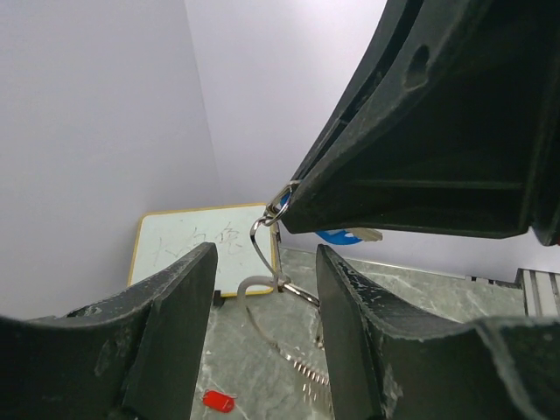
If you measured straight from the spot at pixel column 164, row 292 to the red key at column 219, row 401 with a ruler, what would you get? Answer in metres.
Around 0.457 m.
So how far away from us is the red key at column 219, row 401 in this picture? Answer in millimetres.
474 mm, roughly.
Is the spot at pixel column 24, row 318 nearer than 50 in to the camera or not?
Yes.
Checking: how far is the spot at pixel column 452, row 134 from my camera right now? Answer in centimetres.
Estimated at 9.4 cm.
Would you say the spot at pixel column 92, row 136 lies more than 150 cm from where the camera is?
No.
